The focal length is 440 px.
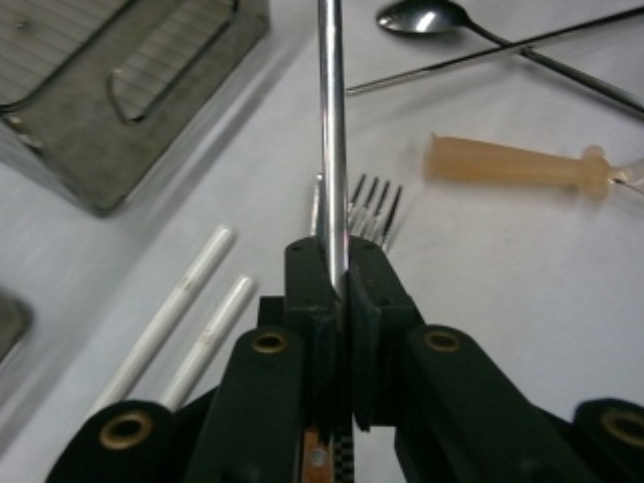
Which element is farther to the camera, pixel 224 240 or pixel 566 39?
pixel 566 39

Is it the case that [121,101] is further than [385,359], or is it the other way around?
[121,101]

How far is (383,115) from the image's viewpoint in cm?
22.8

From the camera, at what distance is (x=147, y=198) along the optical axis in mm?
204

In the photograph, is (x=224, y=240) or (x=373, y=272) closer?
(x=373, y=272)

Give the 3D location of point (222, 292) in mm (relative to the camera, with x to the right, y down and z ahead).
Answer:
(-43, 22, 187)

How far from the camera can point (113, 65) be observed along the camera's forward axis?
155 millimetres

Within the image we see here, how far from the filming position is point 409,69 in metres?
0.242

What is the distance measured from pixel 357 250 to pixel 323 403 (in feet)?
0.119

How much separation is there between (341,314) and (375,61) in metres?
0.192

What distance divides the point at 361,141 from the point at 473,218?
6.6 cm

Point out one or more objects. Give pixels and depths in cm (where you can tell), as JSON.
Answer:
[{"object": "orange-handled spoon", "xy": [520, 168], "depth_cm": 20.3}, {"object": "thin metal rod", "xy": [331, 121]}, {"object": "metal spoon", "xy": [429, 17]}]

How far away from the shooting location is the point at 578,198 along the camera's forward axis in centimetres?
21.0

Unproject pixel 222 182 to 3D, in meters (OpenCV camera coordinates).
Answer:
(-0.048, -0.029, 0.209)

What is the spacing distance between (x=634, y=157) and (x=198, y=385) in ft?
0.751

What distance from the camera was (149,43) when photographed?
0.169 m

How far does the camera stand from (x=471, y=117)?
22.8 cm

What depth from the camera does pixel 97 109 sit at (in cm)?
16.0
